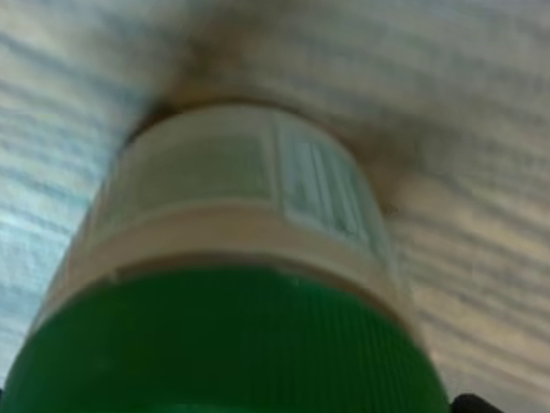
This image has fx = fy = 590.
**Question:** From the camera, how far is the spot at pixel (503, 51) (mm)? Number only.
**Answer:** 125

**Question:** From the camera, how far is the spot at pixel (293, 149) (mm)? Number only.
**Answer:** 112

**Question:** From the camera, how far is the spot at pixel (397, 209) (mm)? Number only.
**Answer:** 143

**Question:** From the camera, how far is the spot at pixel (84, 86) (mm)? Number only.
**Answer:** 126

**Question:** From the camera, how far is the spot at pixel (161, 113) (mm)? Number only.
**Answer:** 130

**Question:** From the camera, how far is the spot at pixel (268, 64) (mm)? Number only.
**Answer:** 125

